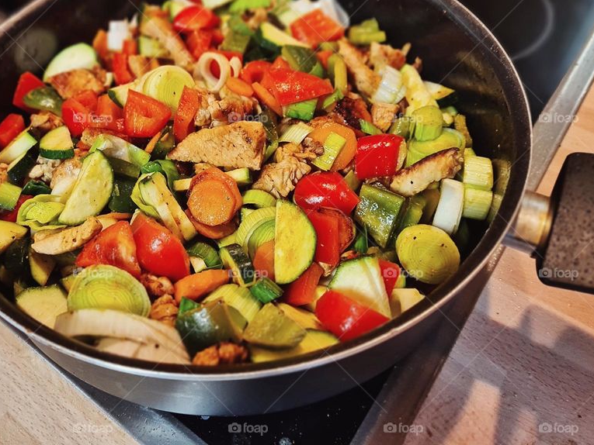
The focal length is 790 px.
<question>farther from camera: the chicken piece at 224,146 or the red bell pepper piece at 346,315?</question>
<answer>chicken piece</answer>
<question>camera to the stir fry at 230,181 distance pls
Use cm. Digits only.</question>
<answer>38.7</answer>
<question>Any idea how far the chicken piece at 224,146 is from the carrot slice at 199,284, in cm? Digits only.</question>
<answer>7.2</answer>
